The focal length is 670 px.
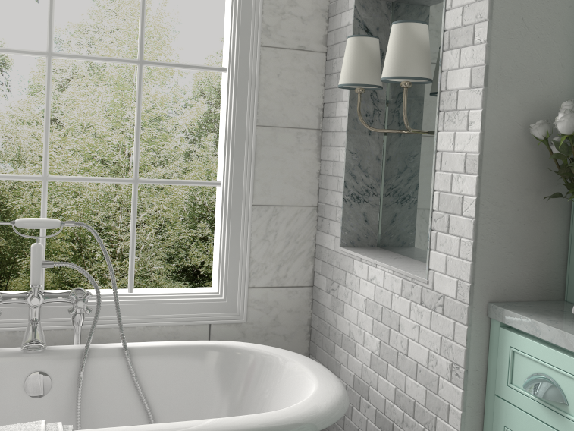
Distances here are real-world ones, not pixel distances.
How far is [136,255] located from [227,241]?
5201 mm

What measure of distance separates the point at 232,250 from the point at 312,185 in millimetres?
488

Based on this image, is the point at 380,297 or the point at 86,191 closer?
the point at 380,297

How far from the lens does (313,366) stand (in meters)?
2.62

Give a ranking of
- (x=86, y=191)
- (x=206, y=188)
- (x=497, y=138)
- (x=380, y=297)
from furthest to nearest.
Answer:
(x=206, y=188) → (x=86, y=191) → (x=380, y=297) → (x=497, y=138)

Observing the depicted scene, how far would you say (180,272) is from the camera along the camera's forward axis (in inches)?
325

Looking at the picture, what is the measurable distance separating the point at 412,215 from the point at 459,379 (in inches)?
31.4

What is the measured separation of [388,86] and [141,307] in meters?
1.46

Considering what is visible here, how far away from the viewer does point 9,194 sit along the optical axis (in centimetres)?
745

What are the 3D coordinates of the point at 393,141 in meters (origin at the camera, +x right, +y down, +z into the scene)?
(0.46, -0.32, 2.91)

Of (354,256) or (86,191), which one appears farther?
(86,191)

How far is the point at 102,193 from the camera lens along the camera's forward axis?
7810 mm

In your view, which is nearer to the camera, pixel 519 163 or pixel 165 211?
pixel 519 163

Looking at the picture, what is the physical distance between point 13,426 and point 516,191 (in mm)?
1630

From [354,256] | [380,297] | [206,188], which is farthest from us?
[206,188]

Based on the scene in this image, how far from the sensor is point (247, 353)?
279cm

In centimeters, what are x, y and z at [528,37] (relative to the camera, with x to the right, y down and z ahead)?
(74, -55, 208)

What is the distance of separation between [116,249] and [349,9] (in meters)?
5.68

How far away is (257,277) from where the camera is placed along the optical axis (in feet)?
10.3

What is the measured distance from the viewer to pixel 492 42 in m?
2.04

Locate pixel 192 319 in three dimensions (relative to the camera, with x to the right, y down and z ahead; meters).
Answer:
(-0.43, 0.47, 3.06)

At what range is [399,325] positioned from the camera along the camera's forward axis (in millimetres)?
2507

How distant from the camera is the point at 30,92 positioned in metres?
7.40
